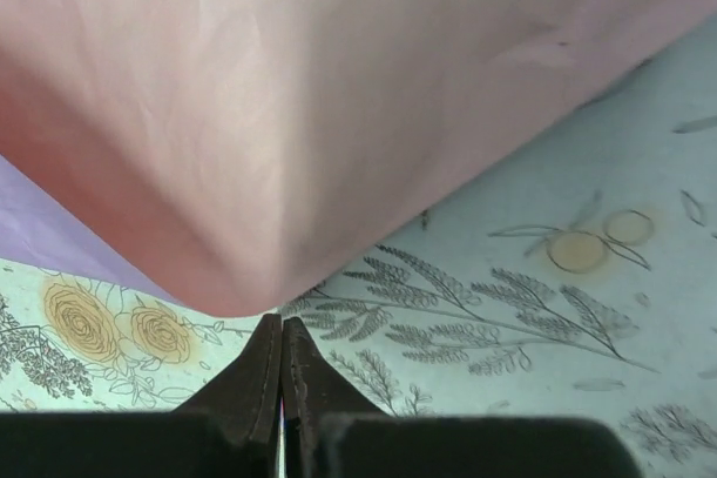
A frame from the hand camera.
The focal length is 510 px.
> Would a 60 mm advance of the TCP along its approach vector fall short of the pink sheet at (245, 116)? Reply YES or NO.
NO.
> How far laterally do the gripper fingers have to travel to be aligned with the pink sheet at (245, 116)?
Left by 9 mm.
